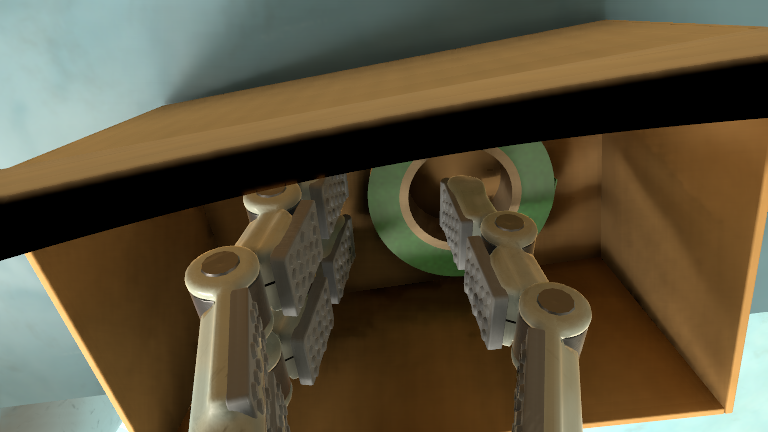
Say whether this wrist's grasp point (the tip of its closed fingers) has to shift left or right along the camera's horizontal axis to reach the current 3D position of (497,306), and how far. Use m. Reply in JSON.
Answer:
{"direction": "right", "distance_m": 0.022}

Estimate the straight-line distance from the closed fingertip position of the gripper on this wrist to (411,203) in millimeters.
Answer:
21

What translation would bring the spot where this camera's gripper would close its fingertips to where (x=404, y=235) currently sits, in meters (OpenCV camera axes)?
(0.004, 0.007, 0.012)

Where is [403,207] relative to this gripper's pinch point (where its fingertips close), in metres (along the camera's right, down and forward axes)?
(0.003, -0.003, 0.008)

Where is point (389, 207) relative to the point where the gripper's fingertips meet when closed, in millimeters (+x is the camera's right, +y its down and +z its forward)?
(-2, -3, 8)

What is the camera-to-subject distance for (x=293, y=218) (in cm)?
10.8

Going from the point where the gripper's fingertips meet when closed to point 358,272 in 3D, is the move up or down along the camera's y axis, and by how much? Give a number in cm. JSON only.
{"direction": "down", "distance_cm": 2.4}

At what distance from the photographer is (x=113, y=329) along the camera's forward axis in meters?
0.12

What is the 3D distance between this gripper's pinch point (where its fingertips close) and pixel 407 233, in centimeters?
1.4

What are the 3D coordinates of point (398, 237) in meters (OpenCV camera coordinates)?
(0.005, 0.008, 0.159)

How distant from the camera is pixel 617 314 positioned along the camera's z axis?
0.15 metres

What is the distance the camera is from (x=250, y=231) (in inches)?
4.20

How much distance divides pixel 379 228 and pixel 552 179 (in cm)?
6.0

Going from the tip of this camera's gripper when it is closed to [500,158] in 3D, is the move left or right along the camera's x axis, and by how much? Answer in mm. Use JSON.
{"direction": "right", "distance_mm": 34}

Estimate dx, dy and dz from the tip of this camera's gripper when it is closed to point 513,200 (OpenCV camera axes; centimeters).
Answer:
(4.0, -0.5, 0.6)

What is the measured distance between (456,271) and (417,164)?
4.3 centimetres

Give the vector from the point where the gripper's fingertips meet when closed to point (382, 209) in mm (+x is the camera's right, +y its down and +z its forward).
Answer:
(-4, -2, 8)

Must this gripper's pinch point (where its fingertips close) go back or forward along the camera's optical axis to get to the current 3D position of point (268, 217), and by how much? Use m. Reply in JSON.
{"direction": "back", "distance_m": 0.036}

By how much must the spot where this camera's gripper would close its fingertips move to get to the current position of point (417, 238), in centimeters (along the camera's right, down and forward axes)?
(0.8, 0.8, 1.3)
